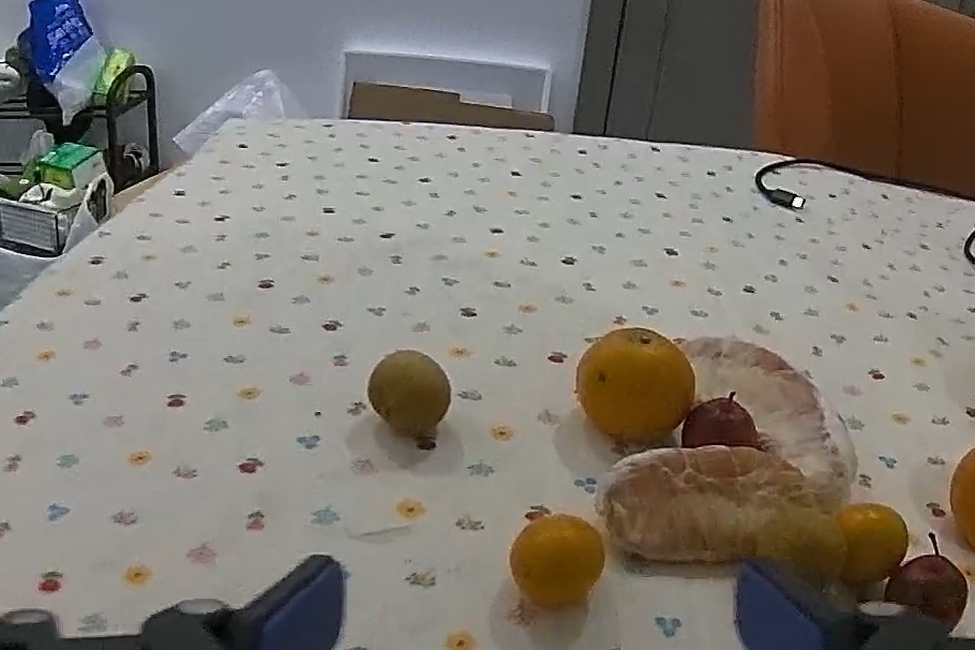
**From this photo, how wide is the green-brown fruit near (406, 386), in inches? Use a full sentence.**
Measured across, the green-brown fruit near (406, 386) comes to 1.0 in.

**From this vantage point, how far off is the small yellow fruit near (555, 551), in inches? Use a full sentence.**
The z-distance from the camera to the small yellow fruit near (555, 551) is 7.8 in.

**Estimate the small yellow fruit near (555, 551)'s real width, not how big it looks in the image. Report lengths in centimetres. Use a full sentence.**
The breadth of the small yellow fruit near (555, 551) is about 2.4 cm.

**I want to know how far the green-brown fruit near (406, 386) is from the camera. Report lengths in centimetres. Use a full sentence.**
The depth of the green-brown fruit near (406, 386) is 24.6 cm.

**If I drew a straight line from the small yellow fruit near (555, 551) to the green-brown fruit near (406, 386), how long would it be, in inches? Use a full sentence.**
From the small yellow fruit near (555, 551) to the green-brown fruit near (406, 386) it is 3.1 in.

